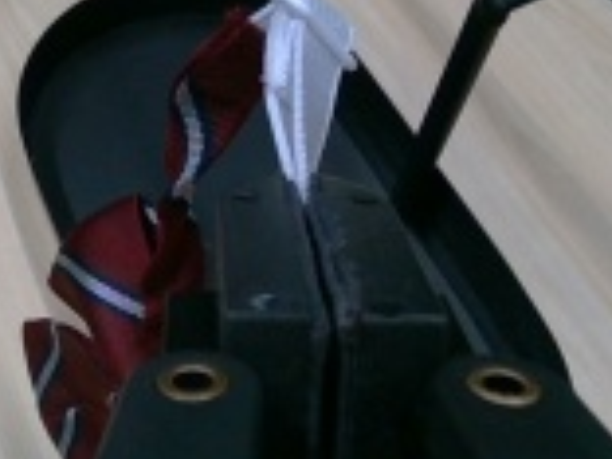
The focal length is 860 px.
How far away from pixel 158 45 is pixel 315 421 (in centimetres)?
35.9

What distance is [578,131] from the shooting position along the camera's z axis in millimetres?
430

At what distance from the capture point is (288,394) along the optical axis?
0.252ft

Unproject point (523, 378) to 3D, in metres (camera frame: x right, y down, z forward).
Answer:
(0.018, 0.012, 0.074)

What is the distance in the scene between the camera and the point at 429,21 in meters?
0.453

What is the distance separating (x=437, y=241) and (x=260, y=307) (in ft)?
0.984

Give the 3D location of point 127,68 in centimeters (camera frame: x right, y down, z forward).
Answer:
(-8.7, -7.8, 40.2)

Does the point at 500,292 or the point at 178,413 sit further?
the point at 500,292

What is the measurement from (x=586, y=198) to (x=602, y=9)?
0.131 meters

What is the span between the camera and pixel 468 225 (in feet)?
1.160

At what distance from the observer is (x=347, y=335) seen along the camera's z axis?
7.6 cm

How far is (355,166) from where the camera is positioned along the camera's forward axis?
1.278 ft

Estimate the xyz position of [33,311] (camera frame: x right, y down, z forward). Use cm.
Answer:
(-10.9, 3.3, 33.3)

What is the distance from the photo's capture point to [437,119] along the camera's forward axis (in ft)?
1.045

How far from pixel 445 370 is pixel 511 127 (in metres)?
0.365

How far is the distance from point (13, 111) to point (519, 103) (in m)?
0.245

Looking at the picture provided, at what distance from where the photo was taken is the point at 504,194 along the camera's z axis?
0.403m

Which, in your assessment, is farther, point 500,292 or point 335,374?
point 500,292

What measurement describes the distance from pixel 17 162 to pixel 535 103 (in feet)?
0.826

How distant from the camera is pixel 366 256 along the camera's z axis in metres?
0.086
